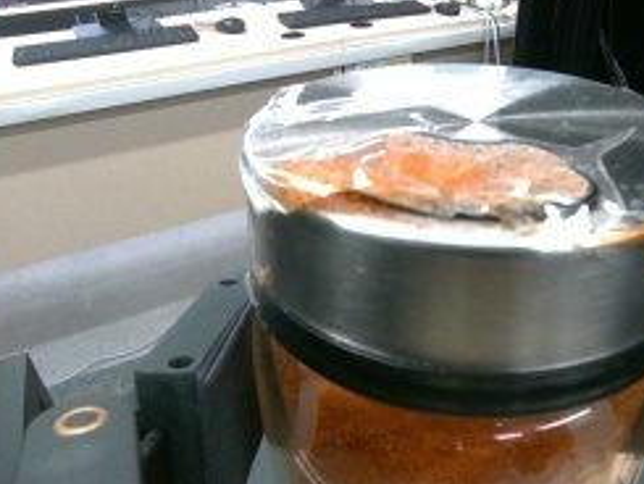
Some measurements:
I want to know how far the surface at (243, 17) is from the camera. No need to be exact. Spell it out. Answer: one hundred eighty centimetres
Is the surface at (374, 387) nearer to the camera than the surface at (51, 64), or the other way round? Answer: the surface at (374, 387)
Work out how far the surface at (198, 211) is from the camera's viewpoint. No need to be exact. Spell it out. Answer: one hundred sixty-one centimetres
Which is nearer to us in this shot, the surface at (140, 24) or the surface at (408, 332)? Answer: the surface at (408, 332)
